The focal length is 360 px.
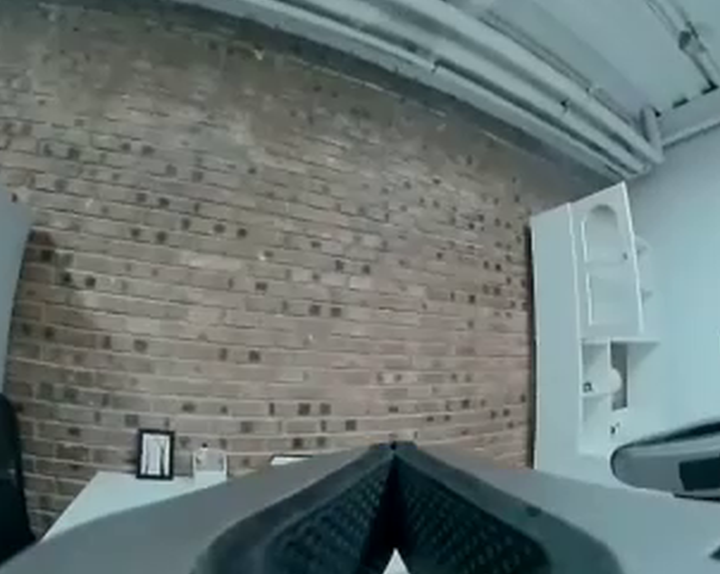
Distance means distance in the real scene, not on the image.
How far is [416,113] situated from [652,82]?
1.687 meters

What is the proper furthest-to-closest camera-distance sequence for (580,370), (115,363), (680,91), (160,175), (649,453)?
1. (680,91)
2. (580,370)
3. (160,175)
4. (115,363)
5. (649,453)

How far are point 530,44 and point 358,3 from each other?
108.8 centimetres

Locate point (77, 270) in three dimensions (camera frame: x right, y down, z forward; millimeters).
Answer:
(-869, -44, 961)

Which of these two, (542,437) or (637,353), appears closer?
(542,437)

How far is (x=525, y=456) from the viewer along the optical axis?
155.9cm

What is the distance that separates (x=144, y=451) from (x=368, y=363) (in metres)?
0.793

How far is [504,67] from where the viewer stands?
148.3 centimetres

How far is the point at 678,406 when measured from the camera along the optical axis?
172.8 cm

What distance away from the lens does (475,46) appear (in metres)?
1.387

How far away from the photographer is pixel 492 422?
1505 mm

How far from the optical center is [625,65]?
163.4 cm

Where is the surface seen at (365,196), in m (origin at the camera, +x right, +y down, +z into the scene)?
(0.022, -0.361, 1.404)

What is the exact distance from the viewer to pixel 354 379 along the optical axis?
4.190 feet

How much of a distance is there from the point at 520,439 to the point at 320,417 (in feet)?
3.299

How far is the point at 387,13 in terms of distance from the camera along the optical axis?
1.254 metres

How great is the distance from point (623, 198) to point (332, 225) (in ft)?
3.933

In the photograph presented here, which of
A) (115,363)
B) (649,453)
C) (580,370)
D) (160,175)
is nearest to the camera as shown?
(649,453)

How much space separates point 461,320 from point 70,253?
146.4 cm

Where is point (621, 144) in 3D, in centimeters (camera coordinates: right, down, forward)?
(165.5, -90.9, 186.8)

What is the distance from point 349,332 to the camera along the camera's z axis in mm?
1298

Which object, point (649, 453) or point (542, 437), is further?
point (542, 437)
